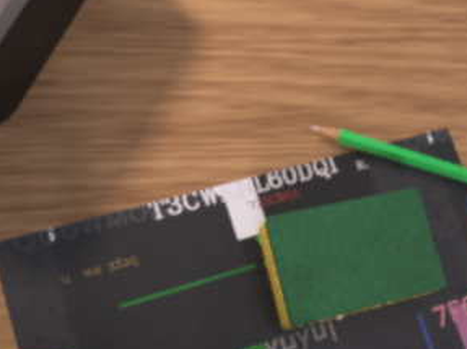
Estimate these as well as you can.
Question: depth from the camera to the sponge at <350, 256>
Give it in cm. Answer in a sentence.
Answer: The estimated depth of the sponge at <350, 256> from the camera is 34.7 cm.

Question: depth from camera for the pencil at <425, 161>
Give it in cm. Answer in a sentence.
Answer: The range from the camera to the pencil at <425, 161> is 39.0 cm.

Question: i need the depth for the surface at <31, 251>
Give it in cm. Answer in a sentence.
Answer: In this image, the depth of the surface at <31, 251> is roughly 35.2 cm.

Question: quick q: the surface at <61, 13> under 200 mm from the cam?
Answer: No.

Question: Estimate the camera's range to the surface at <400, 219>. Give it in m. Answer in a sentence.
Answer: In this image, the depth of the surface at <400, 219> is roughly 0.358 m.

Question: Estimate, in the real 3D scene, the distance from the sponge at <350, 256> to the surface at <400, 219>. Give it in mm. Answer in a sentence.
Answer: The sponge at <350, 256> and the surface at <400, 219> sit about 38 mm from each other.

